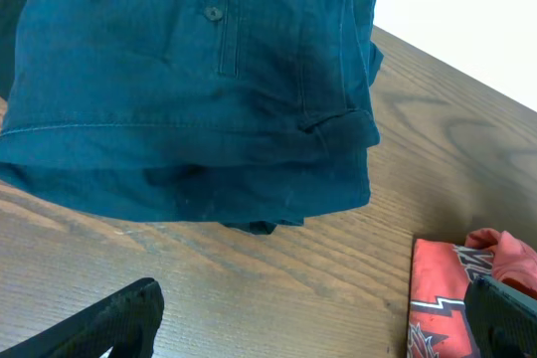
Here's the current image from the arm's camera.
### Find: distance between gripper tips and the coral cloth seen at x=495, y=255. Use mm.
310 mm away.

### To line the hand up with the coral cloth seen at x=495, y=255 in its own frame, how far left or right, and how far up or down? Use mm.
You'd move 189 mm to the right and 147 mm down.

